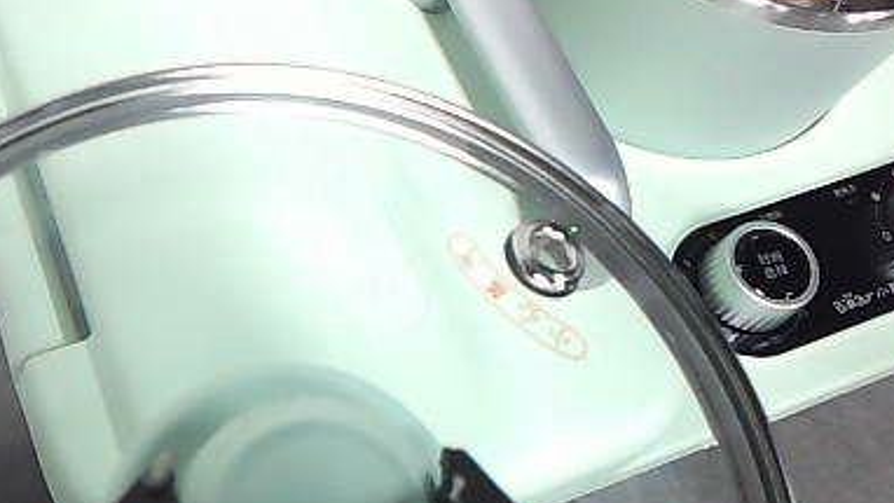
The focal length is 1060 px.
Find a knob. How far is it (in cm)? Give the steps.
Position in the image: (761, 272)
Edges: (729, 236), (790, 318)
Span in pixels = √((790 − 729)² + (318 − 236)²) = 102 px
Real span ≈ 3.3 cm
Depth = focal length × real span / span in pixels = 1060 × 3.3 / 102 = 34.3 cm
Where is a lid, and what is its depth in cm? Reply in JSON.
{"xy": [267, 291], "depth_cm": 31.3}
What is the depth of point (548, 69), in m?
0.315
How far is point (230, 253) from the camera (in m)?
0.317
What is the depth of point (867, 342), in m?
0.367
